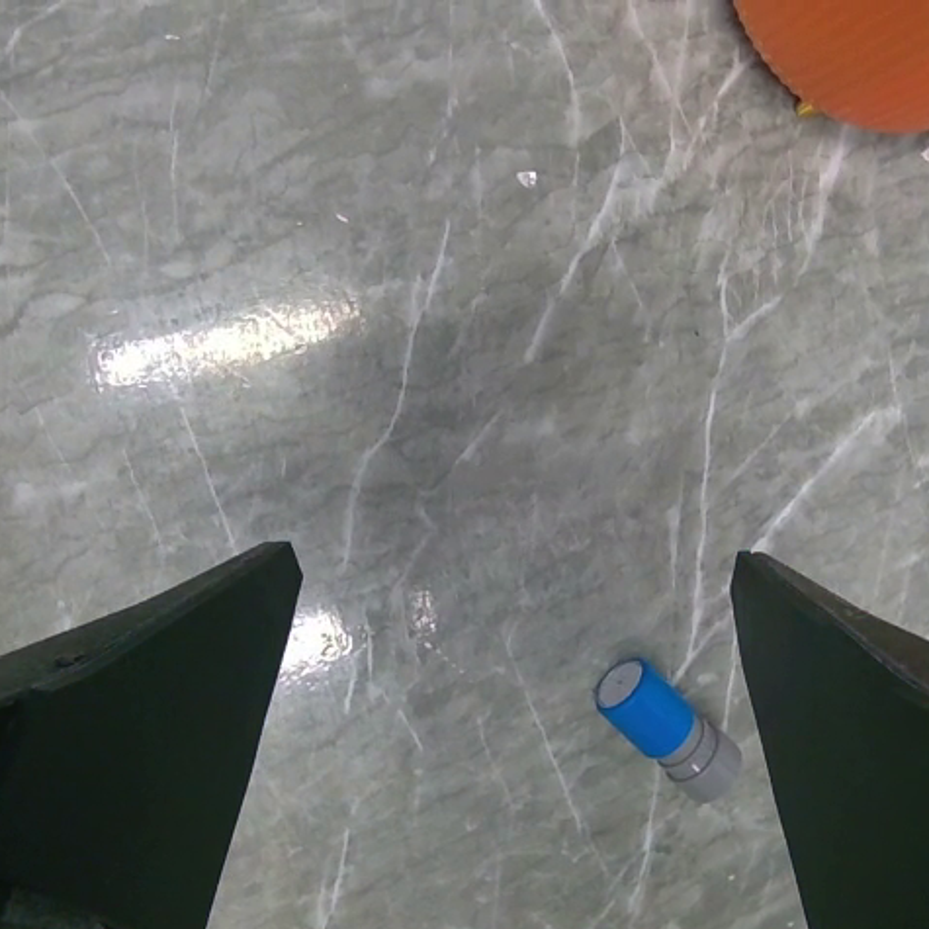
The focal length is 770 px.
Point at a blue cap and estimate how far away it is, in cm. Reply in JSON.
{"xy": [634, 695], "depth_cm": 29.1}
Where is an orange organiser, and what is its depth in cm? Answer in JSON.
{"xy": [879, 63], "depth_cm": 24.1}
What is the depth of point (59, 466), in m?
0.255
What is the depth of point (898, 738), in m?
0.079
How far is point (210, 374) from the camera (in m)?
0.263
